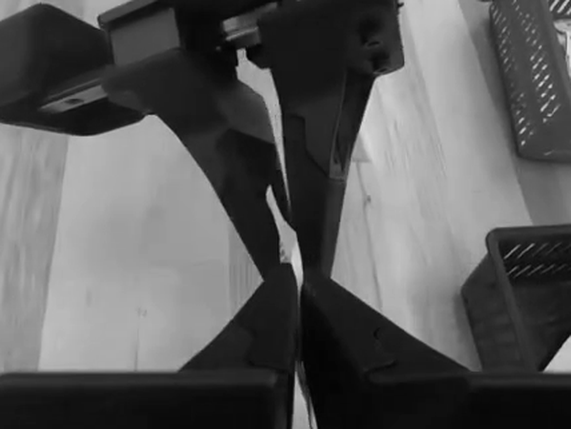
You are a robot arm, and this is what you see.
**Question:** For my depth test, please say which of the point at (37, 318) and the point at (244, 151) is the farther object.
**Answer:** It would be the point at (37, 318).

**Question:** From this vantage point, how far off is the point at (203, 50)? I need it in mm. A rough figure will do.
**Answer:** It's roughly 124 millimeters from the lens.

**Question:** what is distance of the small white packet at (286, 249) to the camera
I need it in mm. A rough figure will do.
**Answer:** 120 millimeters.

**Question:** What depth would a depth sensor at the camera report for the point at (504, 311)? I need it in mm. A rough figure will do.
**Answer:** Estimated at 182 millimeters.

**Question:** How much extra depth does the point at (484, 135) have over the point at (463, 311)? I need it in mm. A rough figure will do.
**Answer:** 47 millimeters farther.

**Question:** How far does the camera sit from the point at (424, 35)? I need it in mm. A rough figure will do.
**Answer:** About 304 millimeters.

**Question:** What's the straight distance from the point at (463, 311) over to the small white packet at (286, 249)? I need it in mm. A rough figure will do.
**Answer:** About 149 millimeters apart.

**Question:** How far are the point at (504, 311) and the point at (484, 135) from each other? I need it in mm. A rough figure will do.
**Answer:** They're about 135 millimeters apart.

